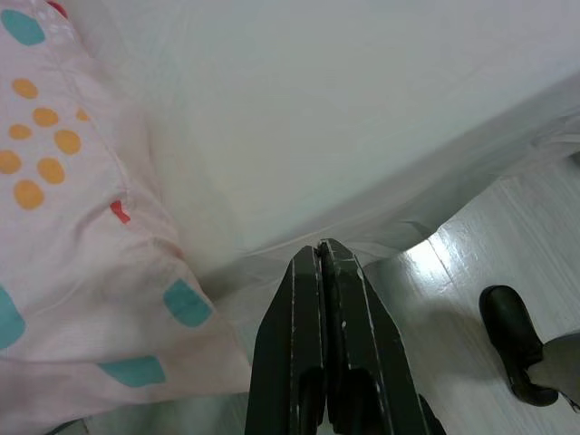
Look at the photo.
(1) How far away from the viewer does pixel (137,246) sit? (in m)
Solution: Roughly 0.234 m.
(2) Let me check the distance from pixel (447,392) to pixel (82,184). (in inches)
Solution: 24.5 in or so.
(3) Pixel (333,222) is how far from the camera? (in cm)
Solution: 28.5 cm, roughly.
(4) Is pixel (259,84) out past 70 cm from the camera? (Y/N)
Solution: N
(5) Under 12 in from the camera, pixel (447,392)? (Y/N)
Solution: N
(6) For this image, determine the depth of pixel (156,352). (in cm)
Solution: Depth: 23.9 cm.
